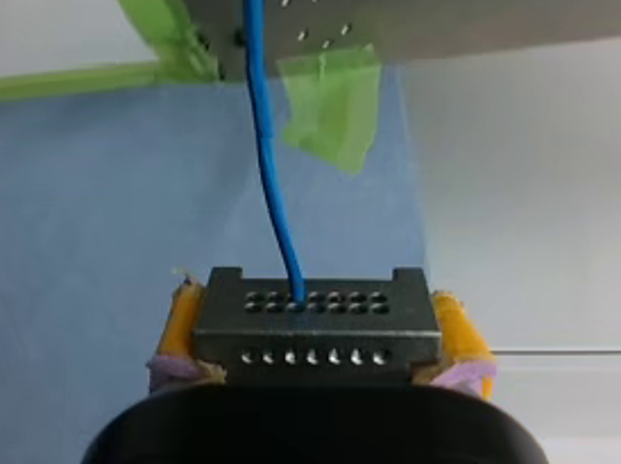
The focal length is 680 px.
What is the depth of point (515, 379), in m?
0.85
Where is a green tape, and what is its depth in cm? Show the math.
Position in the image: (332, 80)
Opposite edges: (328, 53), (336, 164)
Size in pixels = √((336 - 328)² + (164 - 53)²) = 111 px
Actual size ≈ 7.8 cm
Depth = focal length · actual size / size in pixels = 680 · 7.8 / 111 = 47.8 cm
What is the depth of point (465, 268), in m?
0.77
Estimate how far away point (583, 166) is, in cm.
68.3
